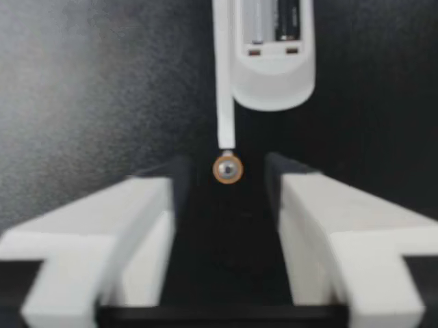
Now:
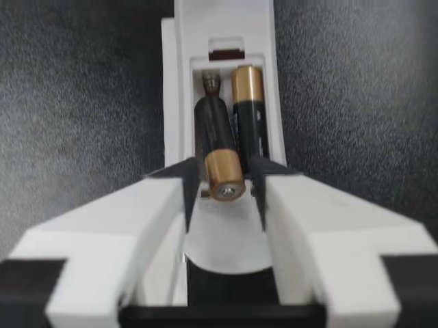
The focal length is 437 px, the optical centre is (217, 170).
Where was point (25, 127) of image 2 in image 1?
out of view
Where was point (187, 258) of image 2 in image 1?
[234, 99]
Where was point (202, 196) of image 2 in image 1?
[250, 54]
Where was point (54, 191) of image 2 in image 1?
[129, 47]
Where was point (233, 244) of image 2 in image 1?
[271, 90]
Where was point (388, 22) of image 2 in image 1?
out of view
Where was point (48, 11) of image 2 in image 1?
out of view
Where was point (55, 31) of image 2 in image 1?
out of view
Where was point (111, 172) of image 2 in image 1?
[173, 31]
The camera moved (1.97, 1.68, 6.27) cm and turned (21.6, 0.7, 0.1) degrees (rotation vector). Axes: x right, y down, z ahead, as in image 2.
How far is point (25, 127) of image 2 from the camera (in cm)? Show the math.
Match in image 1: out of view, so can't triangulate
Depth by eye ~ 20.7 cm
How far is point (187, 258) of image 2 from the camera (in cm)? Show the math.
Match in image 1: (234, 99)
Lens distortion: small
Corrected for the turn = (234, 99) rotated by (-21.6, -0.7, -0.1) degrees = (229, 266)
Shift in x = 229 - 187 = 42 px
Pixels from centre = 229 - 217 = 12 px
Depth = (focal length * move right - pixels from centre * move ahead) / shift = (437 * 1.97 - 12 * 6.27) / 42 = (860.89 - 75.24) / 42 = 785.65 / 42 = 18.7 cm
